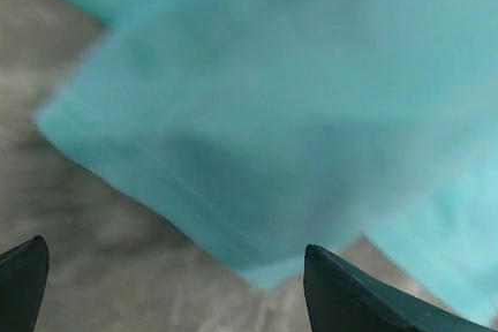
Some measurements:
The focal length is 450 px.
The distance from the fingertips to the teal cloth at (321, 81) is 7.9 cm.
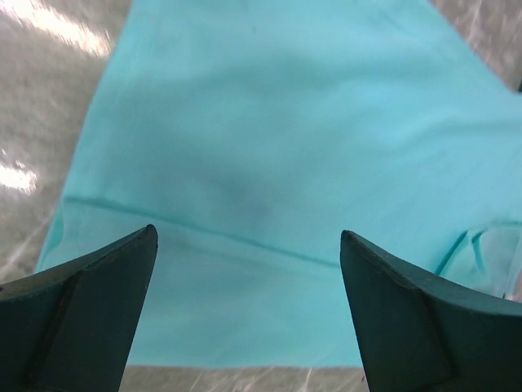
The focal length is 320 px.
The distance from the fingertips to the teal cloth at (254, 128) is 9.6 cm.
